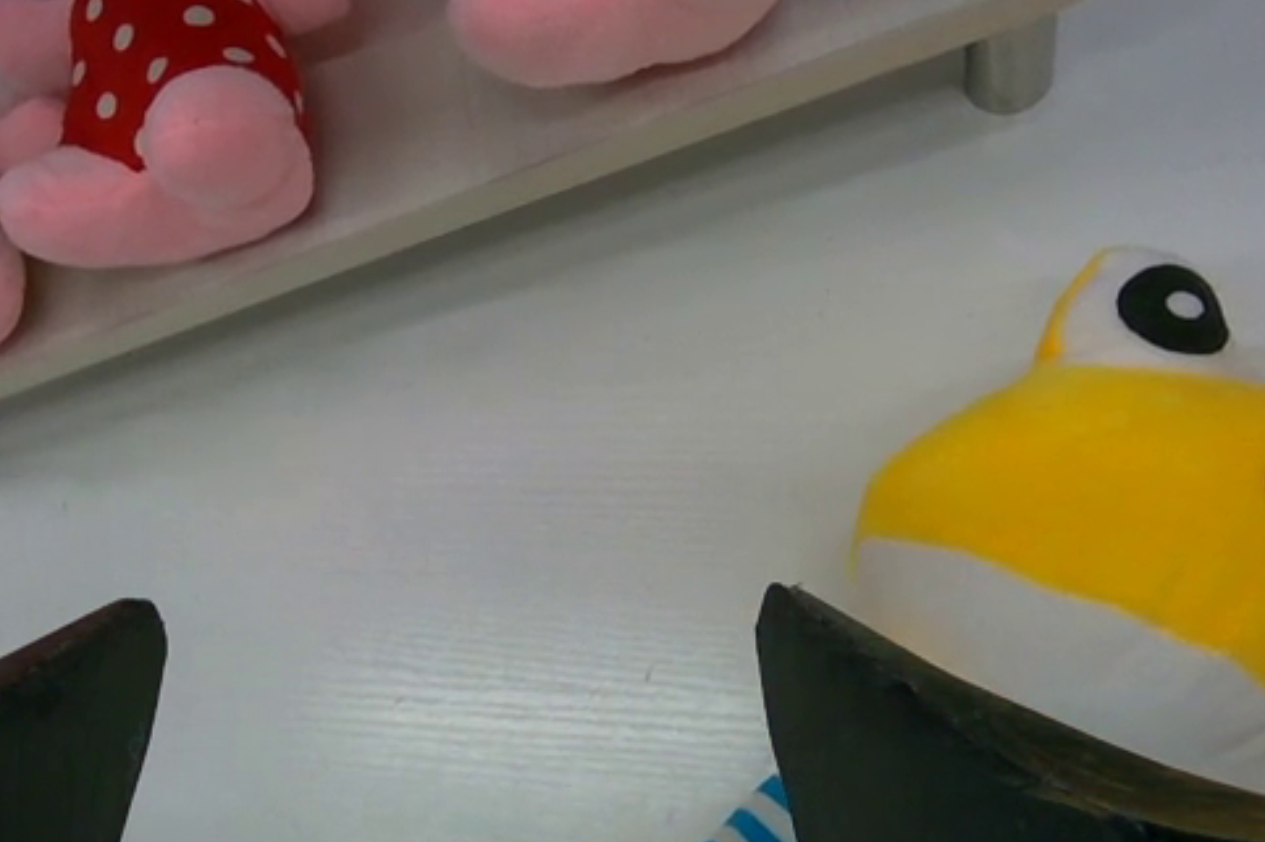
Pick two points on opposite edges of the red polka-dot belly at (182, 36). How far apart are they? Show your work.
Actual span ≈ 5.9 cm
Edge pixels: (74, 62), (268, 16)
Apparent span = √((268 − 74)² + (62 − 16)²) = 199 px
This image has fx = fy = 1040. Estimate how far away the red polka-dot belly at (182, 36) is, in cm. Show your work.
Distance = focal length × actual span ÷ apparent span = 1040 × 5.9 ÷ 199 = 30.8 cm
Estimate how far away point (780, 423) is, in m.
0.322
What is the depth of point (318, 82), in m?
0.355
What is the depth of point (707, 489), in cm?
32.5
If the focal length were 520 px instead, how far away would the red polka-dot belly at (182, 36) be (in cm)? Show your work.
Distance = focal length × actual span ÷ apparent span = 520 × 5.9 ÷ 199 = 15.4 cm
